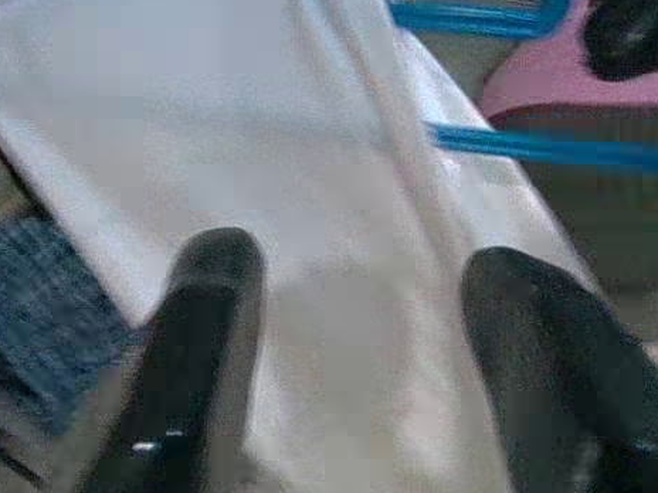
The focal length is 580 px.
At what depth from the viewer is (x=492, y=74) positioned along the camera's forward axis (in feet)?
3.11

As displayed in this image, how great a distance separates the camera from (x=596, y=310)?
0.237 feet

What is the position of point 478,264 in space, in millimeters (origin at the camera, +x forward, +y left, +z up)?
(99, -26, -3)

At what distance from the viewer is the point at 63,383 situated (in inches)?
25.44

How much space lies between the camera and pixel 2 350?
619 mm

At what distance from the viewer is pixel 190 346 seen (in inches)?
2.52

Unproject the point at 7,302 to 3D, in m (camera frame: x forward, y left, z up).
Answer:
(0.615, 0.344, -0.060)

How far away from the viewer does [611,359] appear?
65 millimetres

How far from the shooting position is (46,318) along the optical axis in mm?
634

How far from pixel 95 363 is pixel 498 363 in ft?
2.17

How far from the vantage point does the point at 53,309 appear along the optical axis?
0.63 m

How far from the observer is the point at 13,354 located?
24.42 inches

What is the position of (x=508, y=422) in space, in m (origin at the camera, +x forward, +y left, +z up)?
(0.078, -0.024, -0.024)
